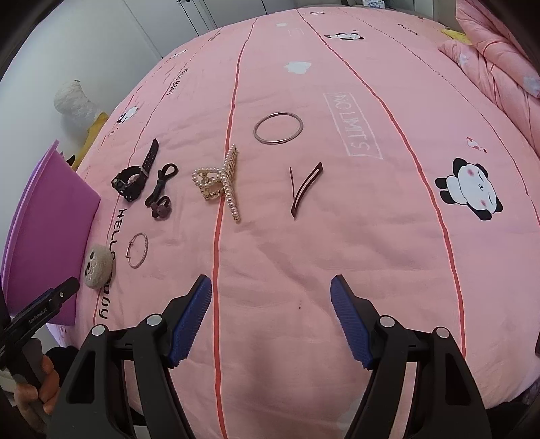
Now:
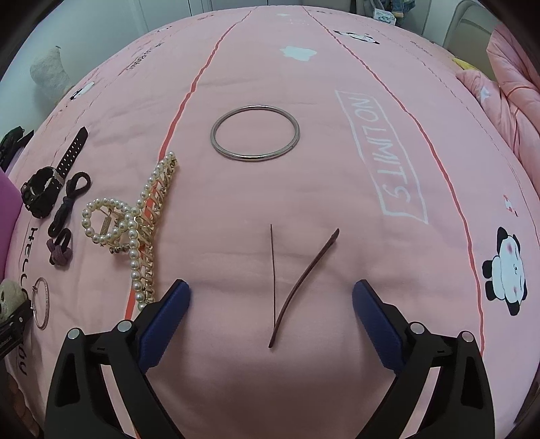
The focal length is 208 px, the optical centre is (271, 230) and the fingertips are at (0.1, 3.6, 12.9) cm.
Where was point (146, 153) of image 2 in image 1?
[216, 147]
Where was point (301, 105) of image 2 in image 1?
[303, 108]
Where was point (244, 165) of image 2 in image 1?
[274, 146]
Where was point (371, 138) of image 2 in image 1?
[345, 119]
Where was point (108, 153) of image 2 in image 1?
[185, 151]
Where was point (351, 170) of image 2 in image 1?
[331, 138]
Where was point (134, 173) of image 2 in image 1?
[211, 158]
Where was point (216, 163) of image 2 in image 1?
[259, 147]
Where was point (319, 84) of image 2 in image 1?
[313, 91]
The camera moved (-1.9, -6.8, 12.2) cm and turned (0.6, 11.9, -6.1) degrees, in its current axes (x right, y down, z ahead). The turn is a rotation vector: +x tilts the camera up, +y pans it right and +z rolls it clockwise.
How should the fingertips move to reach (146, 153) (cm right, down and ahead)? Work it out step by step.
Same point in image 1: (216, 147)
Lens distortion: too large to triangulate
Estimated depth ≈ 15.2 cm
Right of the camera ≈ -11.2 cm
Down from the camera ≈ -6.9 cm
Offset = (right, down, depth) - fingertips = (-11.2, -6.9, 15.2) - (0.1, 3.6, 12.9) = (-11.3, -10.5, 2.3) cm
Between the fingers? no
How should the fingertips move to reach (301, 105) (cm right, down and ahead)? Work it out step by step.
Same point in image 1: (303, 108)
Lens distortion: too large to triangulate
Estimated depth ≈ 16.8 cm
Right of the camera ≈ 2.8 cm
Down from the camera ≈ -11.7 cm
Offset = (right, down, depth) - fingertips = (2.8, -11.7, 16.8) - (0.1, 3.6, 12.9) = (2.7, -15.3, 3.9) cm
Between the fingers? no
